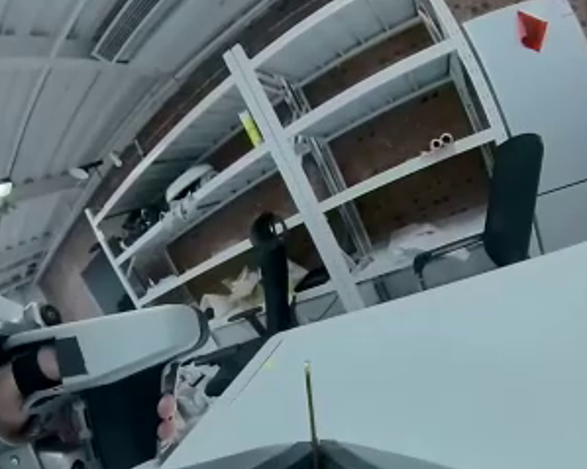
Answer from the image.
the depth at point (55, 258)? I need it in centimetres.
462.1
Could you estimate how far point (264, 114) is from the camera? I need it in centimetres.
158.9
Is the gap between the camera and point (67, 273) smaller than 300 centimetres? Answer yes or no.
no
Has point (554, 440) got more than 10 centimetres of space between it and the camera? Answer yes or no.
yes
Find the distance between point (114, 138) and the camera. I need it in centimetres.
297.0
